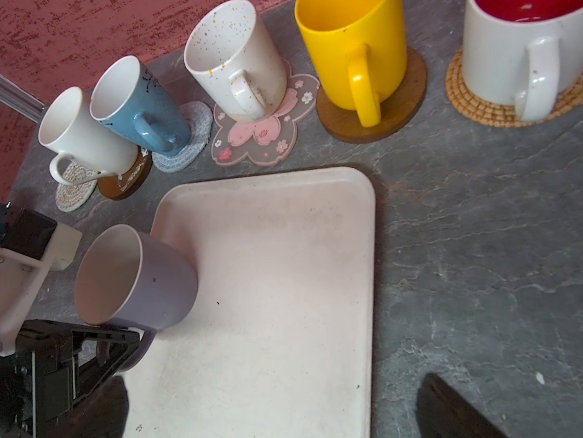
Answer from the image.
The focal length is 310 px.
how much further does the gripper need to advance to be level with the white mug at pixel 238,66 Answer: 0.272 m
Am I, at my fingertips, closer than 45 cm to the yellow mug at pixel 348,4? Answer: Yes
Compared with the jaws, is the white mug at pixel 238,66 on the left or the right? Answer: Left
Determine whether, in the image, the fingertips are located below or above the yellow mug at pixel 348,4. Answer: Below
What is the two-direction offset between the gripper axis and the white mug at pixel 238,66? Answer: Left by 0.032 m and up by 0.078 m
